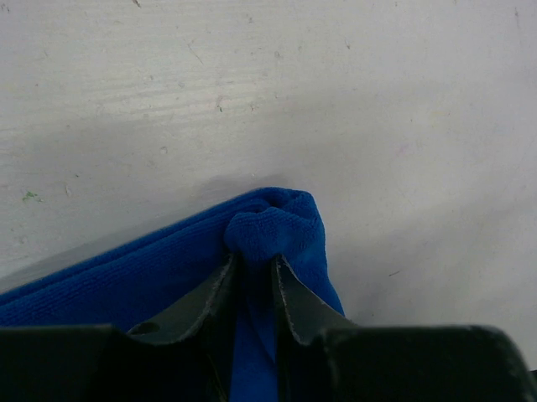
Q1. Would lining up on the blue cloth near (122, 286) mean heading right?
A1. No.

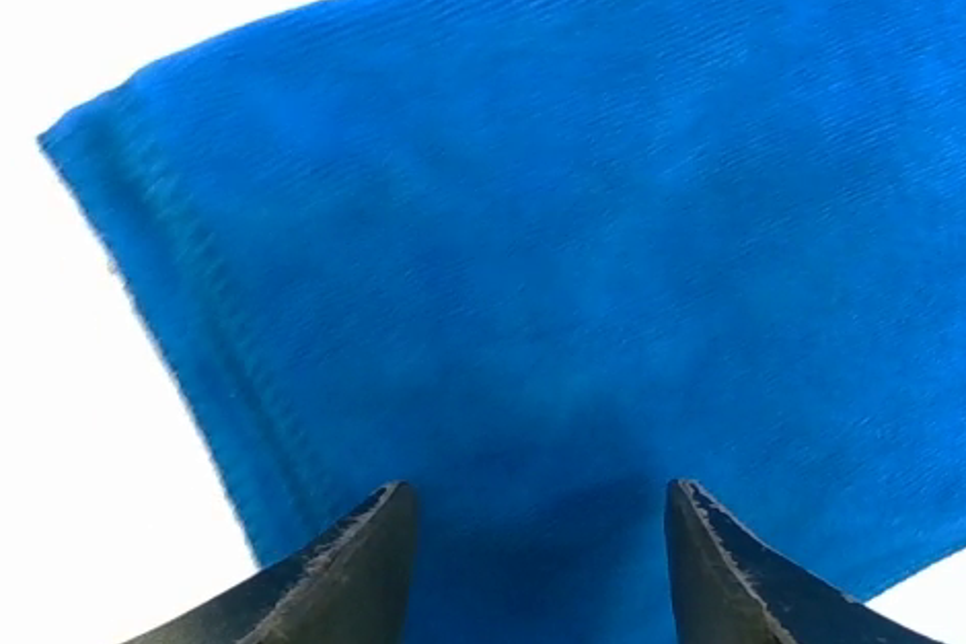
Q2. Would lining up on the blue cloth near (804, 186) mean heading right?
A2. Yes.

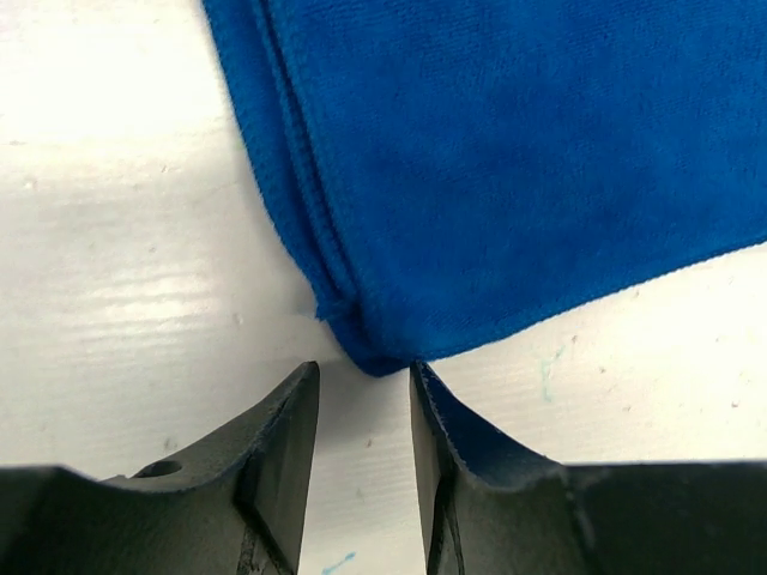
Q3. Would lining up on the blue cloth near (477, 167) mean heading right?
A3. Yes.

